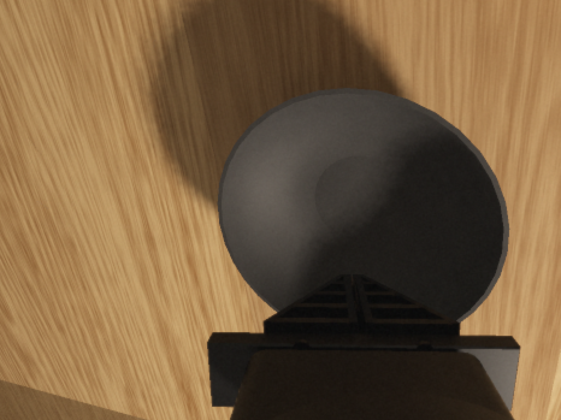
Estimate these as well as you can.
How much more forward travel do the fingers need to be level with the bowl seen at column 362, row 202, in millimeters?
137mm or so.
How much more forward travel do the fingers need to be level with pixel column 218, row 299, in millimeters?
203mm or so.
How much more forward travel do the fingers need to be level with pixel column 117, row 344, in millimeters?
262mm or so.
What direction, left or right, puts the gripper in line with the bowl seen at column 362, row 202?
It's right for the bowl seen at column 362, row 202.
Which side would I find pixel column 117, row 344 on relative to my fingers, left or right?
It's left for pixel column 117, row 344.
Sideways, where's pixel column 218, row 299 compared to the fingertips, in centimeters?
It comes to 12.3cm to the left.
